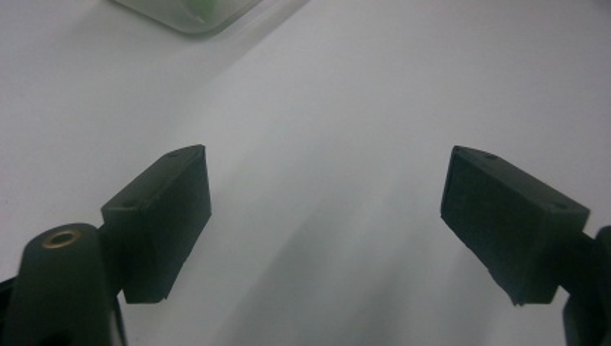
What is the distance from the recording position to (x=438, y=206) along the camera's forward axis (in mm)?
135

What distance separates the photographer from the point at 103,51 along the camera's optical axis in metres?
0.211

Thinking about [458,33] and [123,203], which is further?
[458,33]

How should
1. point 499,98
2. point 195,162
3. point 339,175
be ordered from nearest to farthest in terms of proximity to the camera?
point 195,162
point 339,175
point 499,98

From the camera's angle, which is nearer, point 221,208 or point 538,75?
point 221,208

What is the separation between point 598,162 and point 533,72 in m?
0.063

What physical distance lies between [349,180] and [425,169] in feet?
0.119

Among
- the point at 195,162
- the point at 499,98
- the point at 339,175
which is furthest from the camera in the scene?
the point at 499,98

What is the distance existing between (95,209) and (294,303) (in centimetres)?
10.1

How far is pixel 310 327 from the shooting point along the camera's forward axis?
11.2cm

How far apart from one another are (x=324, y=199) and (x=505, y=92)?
0.390 feet

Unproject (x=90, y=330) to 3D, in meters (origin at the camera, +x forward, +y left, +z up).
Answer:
(0.047, 0.032, -0.024)

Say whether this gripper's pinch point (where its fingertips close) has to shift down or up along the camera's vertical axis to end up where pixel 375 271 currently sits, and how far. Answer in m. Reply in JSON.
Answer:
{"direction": "down", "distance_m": 0.032}

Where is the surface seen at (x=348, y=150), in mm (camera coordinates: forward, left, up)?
(154, -22, 11)

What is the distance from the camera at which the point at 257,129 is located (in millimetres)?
165

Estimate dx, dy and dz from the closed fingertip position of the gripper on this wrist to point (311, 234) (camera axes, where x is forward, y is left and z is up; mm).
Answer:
(19, 7, -19)

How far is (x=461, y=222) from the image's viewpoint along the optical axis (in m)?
0.091

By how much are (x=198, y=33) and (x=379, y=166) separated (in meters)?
0.158

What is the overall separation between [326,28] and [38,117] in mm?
184

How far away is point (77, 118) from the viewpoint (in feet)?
0.581

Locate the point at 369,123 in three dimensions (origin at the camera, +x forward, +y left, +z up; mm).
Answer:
(163, -34, 26)

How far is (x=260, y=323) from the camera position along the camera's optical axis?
11.3 cm

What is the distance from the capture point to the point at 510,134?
15.4cm

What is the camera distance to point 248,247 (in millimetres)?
130

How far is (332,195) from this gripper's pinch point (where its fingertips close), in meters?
0.029

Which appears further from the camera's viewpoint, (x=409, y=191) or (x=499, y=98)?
(x=499, y=98)

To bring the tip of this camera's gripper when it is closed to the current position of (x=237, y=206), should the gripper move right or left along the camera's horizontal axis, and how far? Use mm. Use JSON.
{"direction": "left", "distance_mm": 41}
